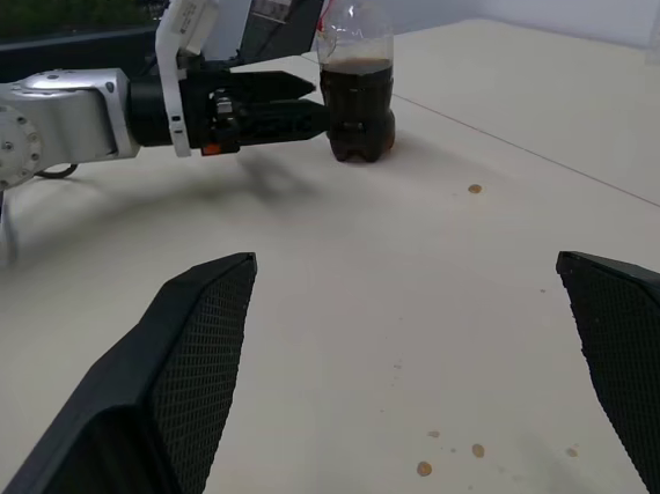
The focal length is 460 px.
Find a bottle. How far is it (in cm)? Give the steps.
Position in the image: (356, 32)
Edges: (319, 55), (392, 53)
Span in the image = √((392 − 319)² + (55 − 53)²) = 73 px
Actual span ≈ 5.6 cm
Depth = focal length × actual span / span in the image = 460 × 5.6 / 73 = 35.3 cm
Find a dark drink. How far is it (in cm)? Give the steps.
Position in the image: (356, 85)
Edges: (355, 59), (360, 157)
Span in the image = √((360 − 355)² + (157 − 59)²) = 98 px
Actual span ≈ 7.7 cm
Depth = focal length × actual span / span in the image = 460 × 7.7 / 98 = 36.1 cm
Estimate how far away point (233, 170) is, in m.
0.375
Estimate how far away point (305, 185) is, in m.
0.350
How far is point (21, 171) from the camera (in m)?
0.271
